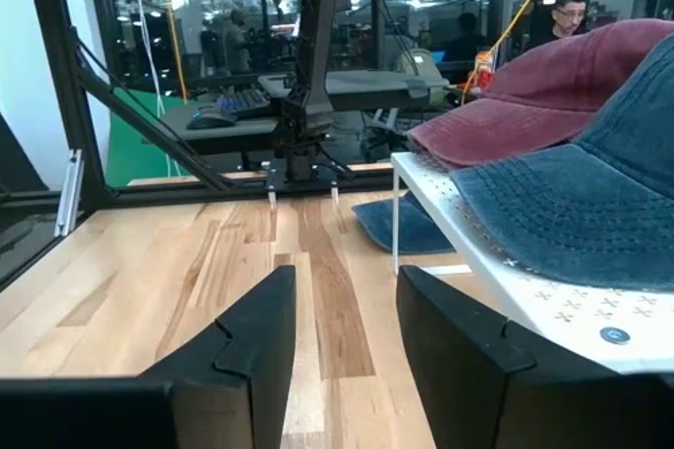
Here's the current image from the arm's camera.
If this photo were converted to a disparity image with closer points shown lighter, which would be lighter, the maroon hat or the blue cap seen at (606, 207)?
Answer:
The blue cap.
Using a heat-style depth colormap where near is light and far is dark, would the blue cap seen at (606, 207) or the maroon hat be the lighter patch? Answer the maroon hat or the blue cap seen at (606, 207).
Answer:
The blue cap.
